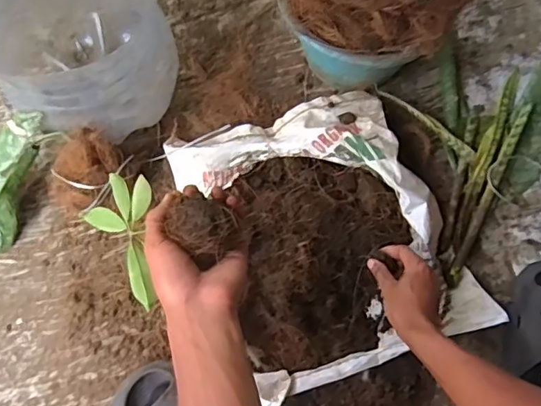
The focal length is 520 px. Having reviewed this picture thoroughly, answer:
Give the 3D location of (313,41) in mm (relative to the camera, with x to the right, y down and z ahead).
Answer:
(58, -218, 699)

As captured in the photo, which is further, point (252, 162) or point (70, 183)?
point (252, 162)

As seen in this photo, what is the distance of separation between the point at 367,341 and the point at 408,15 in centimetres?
43.4

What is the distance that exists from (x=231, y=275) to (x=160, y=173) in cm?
39.9

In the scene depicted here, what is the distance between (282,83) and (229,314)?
0.535 m

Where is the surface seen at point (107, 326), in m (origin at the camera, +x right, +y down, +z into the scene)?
(-0.226, 0.171, 0.741)

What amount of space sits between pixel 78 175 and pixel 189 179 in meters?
0.150

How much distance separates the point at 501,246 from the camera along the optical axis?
766mm

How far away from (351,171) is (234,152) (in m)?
0.174

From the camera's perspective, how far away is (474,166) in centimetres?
79.0

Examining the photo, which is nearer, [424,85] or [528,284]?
[528,284]

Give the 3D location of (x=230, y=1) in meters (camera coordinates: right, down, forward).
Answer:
(-0.070, -0.356, 0.915)

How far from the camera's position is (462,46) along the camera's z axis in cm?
87.6

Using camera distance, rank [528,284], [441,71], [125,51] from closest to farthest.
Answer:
[125,51] < [528,284] < [441,71]

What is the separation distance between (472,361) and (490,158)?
1.221 feet

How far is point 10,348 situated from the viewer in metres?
0.736

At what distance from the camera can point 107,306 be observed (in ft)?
2.456

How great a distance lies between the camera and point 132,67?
27.39 inches

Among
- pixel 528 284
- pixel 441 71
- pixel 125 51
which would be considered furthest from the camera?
pixel 441 71

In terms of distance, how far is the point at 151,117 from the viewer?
789 millimetres

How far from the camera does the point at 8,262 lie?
772 mm

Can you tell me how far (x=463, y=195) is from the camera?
777 mm
